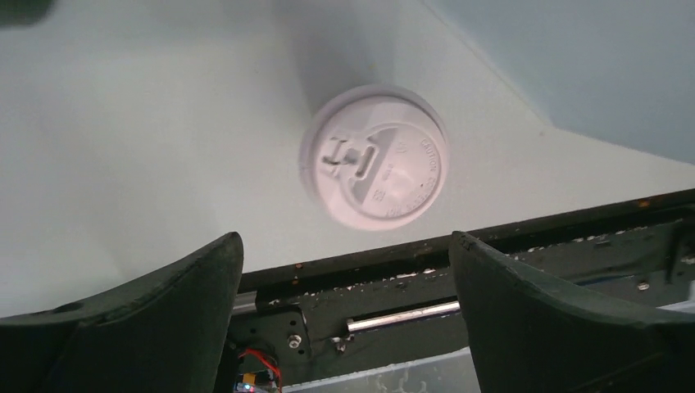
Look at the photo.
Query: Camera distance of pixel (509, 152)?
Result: about 0.322 m
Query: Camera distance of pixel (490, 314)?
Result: about 0.107 m
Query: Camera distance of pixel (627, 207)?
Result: about 0.367 m
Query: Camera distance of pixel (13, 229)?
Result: about 0.291 m
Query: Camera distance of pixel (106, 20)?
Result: about 0.243 m
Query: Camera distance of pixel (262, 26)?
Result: about 0.258 m
